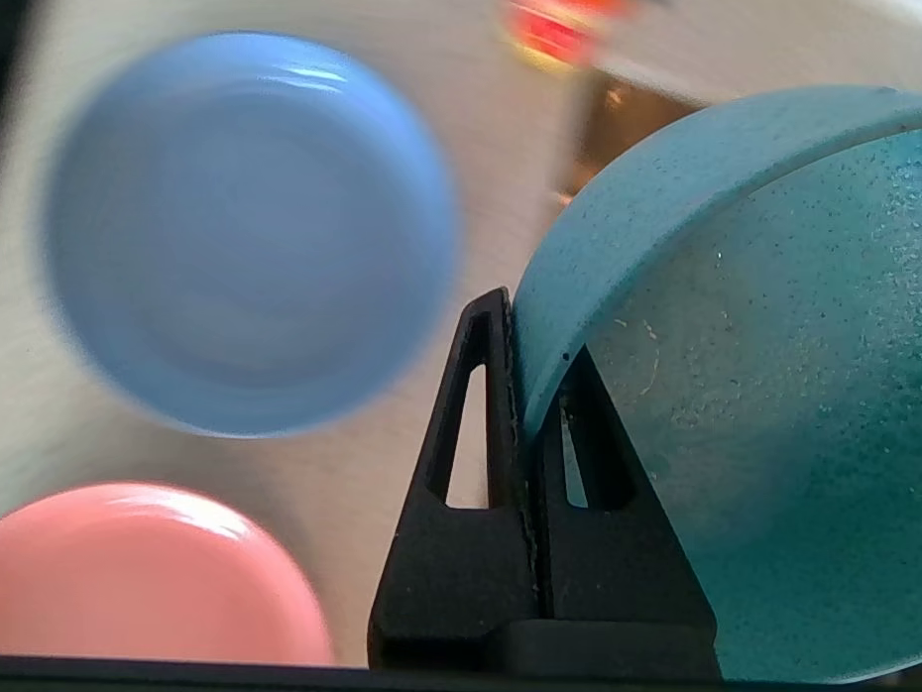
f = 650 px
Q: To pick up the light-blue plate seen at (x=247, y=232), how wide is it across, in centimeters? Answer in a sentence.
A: Width-wise, the light-blue plate seen at (x=247, y=232) comes in at 21.1 cm.
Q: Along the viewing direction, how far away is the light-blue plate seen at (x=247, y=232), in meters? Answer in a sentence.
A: The camera is separated from the light-blue plate seen at (x=247, y=232) by 0.344 m.
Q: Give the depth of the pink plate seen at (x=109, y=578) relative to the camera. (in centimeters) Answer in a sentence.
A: The camera sees the pink plate seen at (x=109, y=578) at a depth of 32.7 cm.
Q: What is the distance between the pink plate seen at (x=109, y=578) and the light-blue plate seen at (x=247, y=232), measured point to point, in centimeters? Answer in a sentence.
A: The actual distance between the pink plate seen at (x=109, y=578) and the light-blue plate seen at (x=247, y=232) is close to 19.2 cm.
